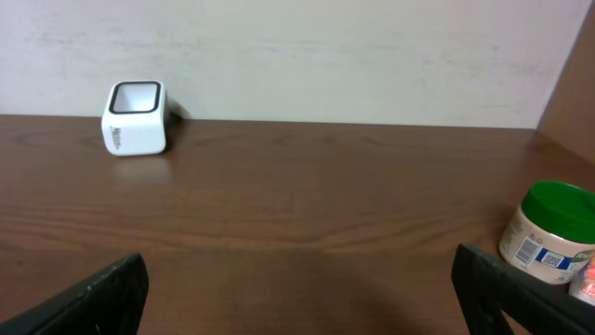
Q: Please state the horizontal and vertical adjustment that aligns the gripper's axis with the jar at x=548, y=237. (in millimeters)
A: 227 mm right, 98 mm down
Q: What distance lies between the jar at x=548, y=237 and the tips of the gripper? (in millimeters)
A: about 288 mm
